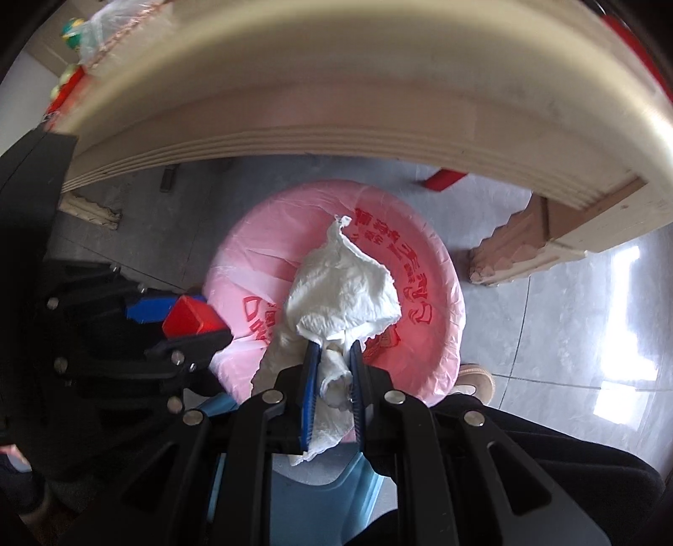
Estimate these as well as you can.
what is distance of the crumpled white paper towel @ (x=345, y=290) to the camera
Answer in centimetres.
~10.9cm
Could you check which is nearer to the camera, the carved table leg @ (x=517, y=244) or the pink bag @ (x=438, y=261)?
The pink bag
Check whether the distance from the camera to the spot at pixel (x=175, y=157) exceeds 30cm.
No
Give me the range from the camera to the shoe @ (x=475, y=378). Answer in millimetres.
~390mm
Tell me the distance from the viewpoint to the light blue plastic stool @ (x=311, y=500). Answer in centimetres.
~25.6cm
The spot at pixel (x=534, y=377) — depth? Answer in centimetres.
~40.1cm
